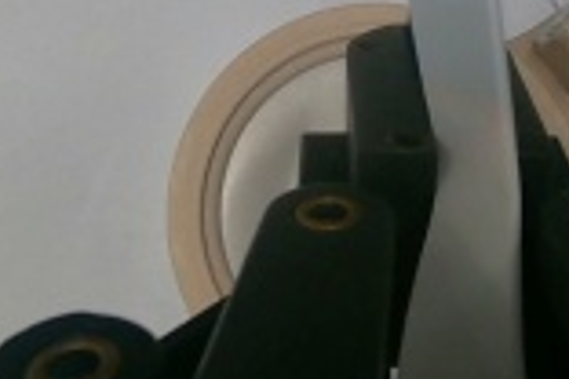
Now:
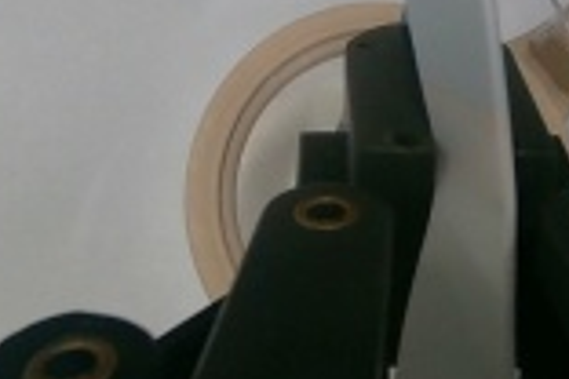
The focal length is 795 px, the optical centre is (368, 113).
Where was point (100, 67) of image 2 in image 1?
[94, 58]
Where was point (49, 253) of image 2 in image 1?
[49, 252]
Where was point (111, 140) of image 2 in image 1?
[108, 134]
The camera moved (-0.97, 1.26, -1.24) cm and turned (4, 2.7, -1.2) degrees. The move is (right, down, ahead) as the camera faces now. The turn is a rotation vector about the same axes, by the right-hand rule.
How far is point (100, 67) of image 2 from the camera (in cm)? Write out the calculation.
Same point in image 1: (94, 58)
Lens distortion: small
With the camera's turn undone = (94, 58) rotated by (-4, -2.7, 1.2) degrees = (53, 107)
Disparity in x = 53 - 100 = -47 px
Pixels from centre = 53 - 368 = -315 px
Depth = (focal length * move right - pixels from centre * move ahead) / disparity = (795 * (-0.97) - (-315) * (-1.24)) / (-47) = (-771.15 - 390.6) / (-47) = -1161.75 / (-47) = 24.7 cm
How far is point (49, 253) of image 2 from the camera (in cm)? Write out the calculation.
Same point in image 1: (49, 252)
Lens distortion: small
With the camera's turn undone = (49, 252) rotated by (-4, -2.7, 1.2) degrees = (-4, 306)
Disparity in x = -4 - 49 = -53 px
Pixels from centre = -4 - 368 = -372 px
Depth = (focal length * move right - pixels from centre * move ahead) / disparity = (795 * (-0.97) - (-372) * (-1.24)) / (-53) = (-771.15 - 461.28) / (-53) = -1232.43 / (-53) = 23.3 cm
